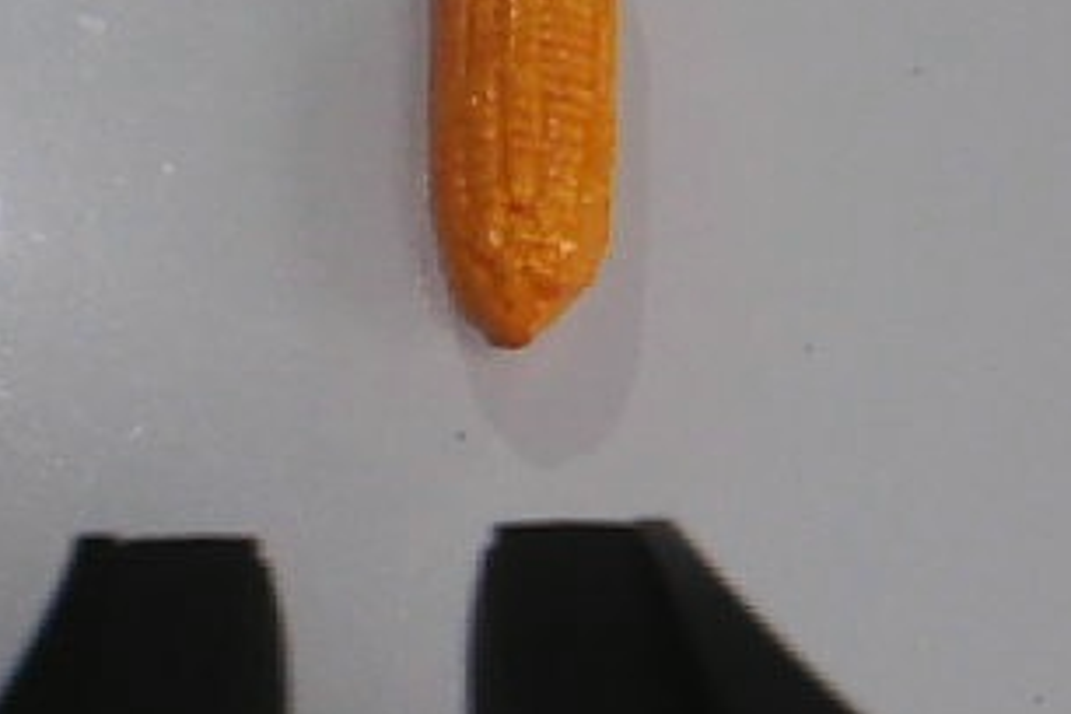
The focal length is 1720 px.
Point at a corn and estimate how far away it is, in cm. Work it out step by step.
Location: (526, 75)
Endpoints: (428, 74), (617, 78)
Size in the image = sqrt((617 - 428)^2 + (78 - 74)^2) = 189 px
Real size: about 4.1 cm
Depth = focal length * real size / size in the image = 1720 * 4.1 / 189 = 37.3 cm
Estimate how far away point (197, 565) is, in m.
0.107
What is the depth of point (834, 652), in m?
0.338
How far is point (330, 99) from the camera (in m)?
0.404
